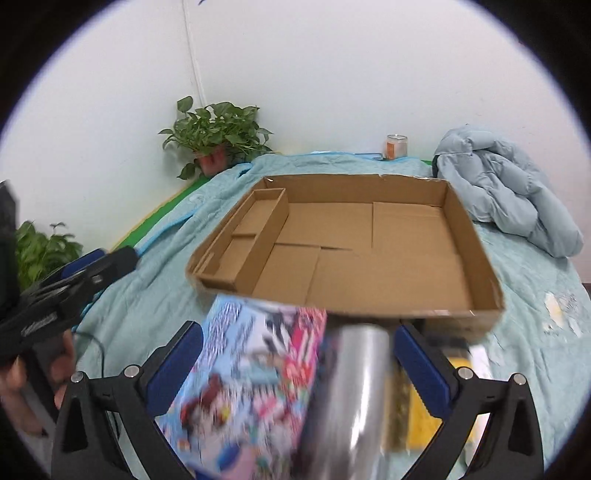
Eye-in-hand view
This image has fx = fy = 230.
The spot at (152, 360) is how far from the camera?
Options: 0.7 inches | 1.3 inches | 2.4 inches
2.4 inches
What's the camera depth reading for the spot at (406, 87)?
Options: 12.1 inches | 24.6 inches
24.6 inches
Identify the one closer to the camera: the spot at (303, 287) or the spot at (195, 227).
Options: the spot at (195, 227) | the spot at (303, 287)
the spot at (303, 287)
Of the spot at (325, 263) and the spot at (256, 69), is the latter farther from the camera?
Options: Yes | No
Yes
